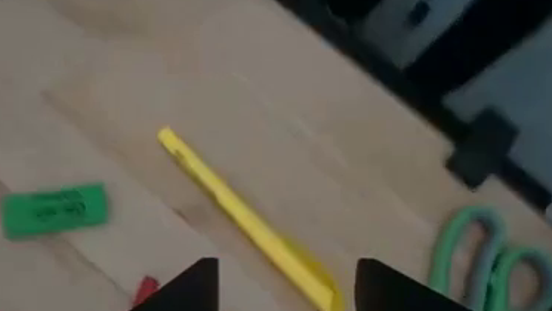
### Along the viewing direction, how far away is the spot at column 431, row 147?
Approximately 0.307 m.

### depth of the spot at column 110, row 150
Approximately 0.253 m.

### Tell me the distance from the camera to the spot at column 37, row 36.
Approximately 0.270 m.

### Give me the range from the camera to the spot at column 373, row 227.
Approximately 0.273 m.

